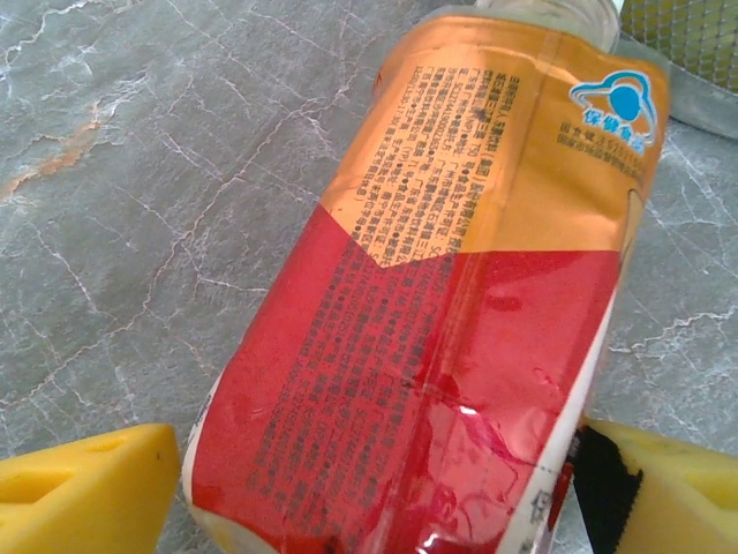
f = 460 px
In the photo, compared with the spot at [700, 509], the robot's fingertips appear higher.
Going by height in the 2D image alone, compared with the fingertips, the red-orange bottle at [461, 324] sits higher.
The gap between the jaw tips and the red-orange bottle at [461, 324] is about 4.5 centimetres.
